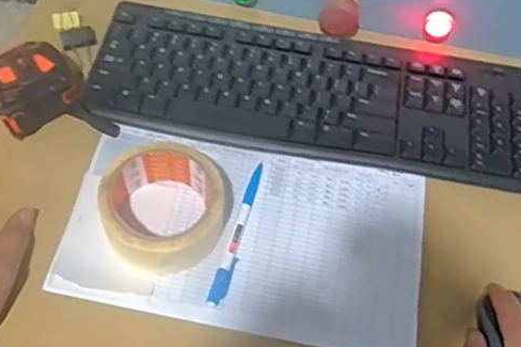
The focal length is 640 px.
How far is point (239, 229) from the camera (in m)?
0.53
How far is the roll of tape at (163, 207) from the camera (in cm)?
51.4
